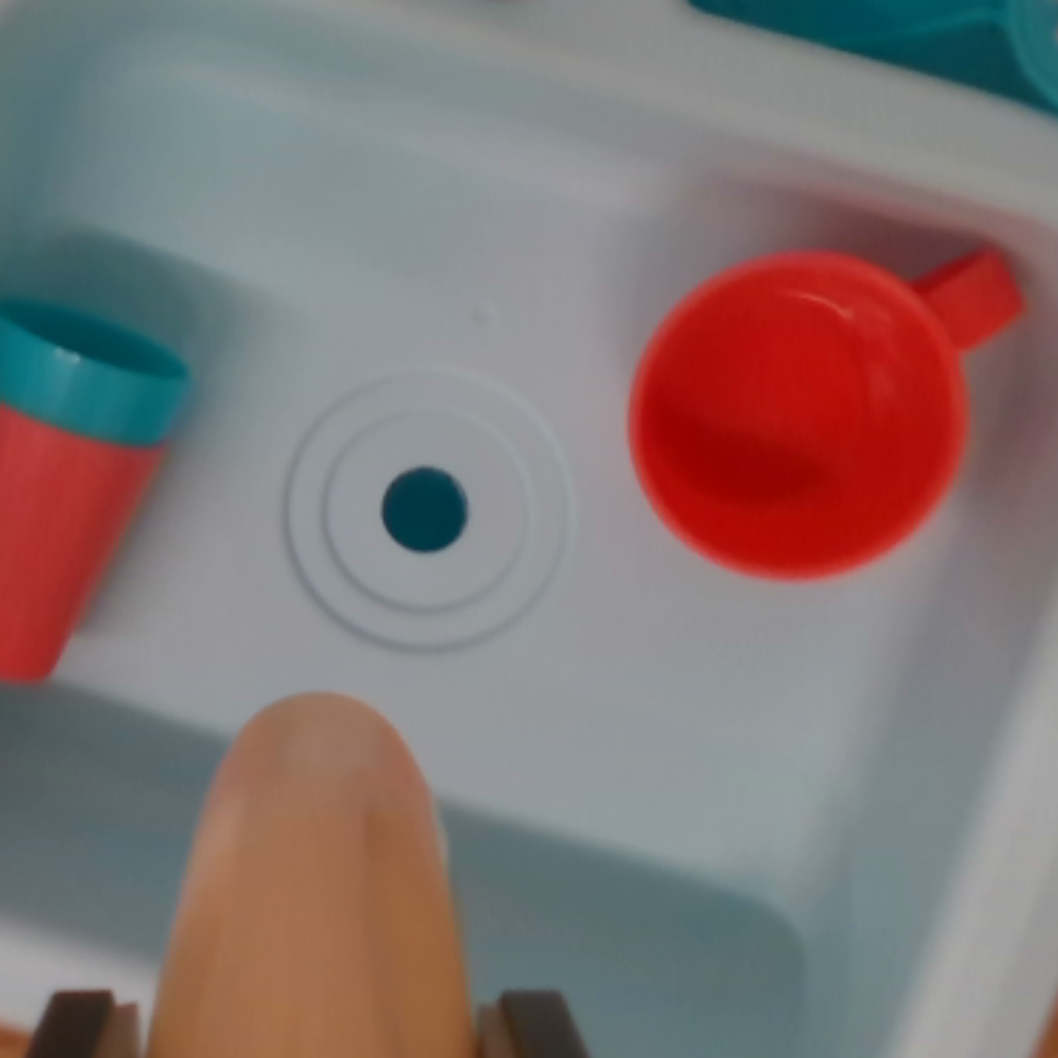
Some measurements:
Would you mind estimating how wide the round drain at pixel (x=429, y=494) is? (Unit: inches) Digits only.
2.3
